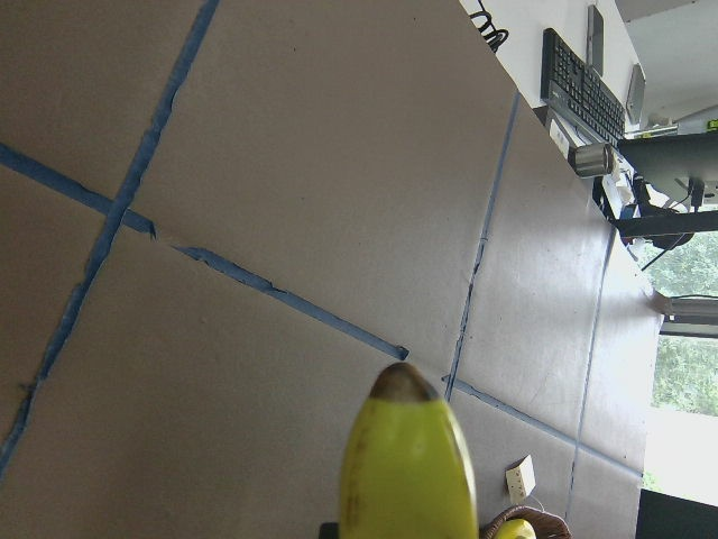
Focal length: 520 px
- What's the camera's distance to pixel (641, 277) (mm)?
- 1100 mm
- Can you tell how far pixel (189, 246) is from the camera (mm)?
- 349 mm
- From the viewpoint of this shot, is pixel (206, 319) under 200 mm away?
- no
- Which one is less deep in the scene, pixel (583, 445) or pixel (475, 281)?
- pixel (475, 281)
- Distance of pixel (620, 419) from the lens (mm)?
- 1002 mm
- Check whether the distance from the camera to pixel (607, 518) is below 2000 mm.
- yes
- Any idea how far pixel (475, 281) is from pixel (206, 319) (mm)?
- 352 mm
- Estimate the distance that separates pixel (583, 445) and pixel (607, 518). Give it in mm.
- 199 mm
